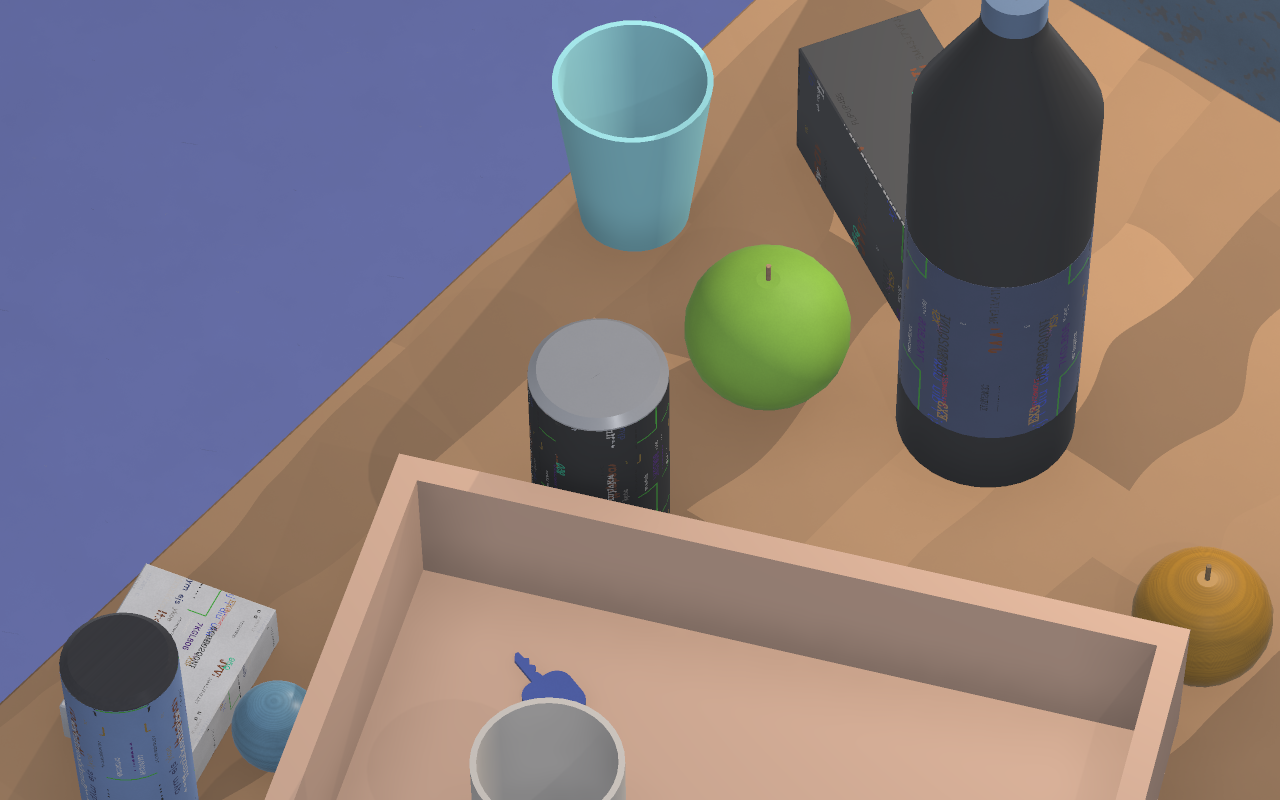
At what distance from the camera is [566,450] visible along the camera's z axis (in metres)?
2.41

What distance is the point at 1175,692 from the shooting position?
2.37m

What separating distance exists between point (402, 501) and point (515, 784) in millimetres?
149

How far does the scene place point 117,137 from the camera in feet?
12.79

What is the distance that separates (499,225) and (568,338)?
1.42m

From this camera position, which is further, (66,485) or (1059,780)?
(66,485)

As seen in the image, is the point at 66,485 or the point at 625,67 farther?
the point at 66,485

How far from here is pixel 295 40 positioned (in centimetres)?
395.5

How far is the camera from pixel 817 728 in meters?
2.43

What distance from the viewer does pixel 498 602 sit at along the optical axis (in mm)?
2477

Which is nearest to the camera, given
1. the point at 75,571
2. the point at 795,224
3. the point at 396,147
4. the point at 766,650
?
the point at 766,650

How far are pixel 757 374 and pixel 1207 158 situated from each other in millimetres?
296

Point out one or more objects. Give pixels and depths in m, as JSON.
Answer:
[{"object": "bottle", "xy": [997, 248], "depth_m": 2.375}, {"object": "can", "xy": [601, 413], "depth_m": 2.396}]

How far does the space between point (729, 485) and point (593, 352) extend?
0.454ft

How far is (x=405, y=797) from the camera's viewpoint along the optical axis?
7.907 feet

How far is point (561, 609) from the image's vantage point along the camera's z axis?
2.47m

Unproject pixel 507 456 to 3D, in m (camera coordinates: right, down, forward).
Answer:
(-0.065, 0.028, 2.534)

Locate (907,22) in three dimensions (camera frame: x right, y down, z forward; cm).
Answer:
(13.4, -18.9, 260.3)
